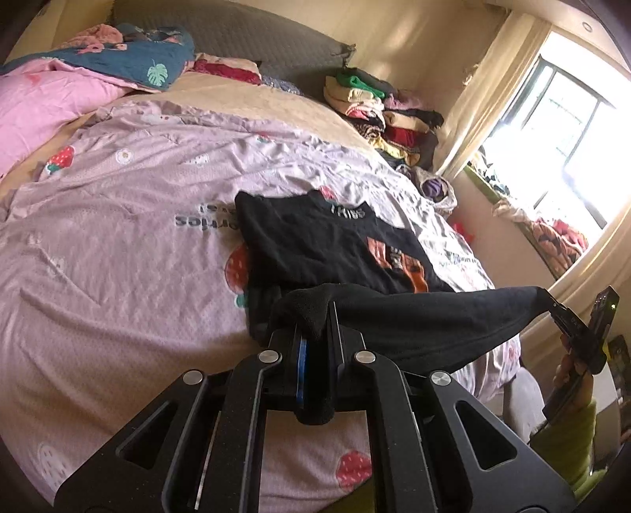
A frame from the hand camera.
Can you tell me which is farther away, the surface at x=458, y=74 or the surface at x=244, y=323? surface at x=458, y=74
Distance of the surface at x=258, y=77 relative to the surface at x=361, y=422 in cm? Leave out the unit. 182.2
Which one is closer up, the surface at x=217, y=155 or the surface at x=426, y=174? surface at x=217, y=155
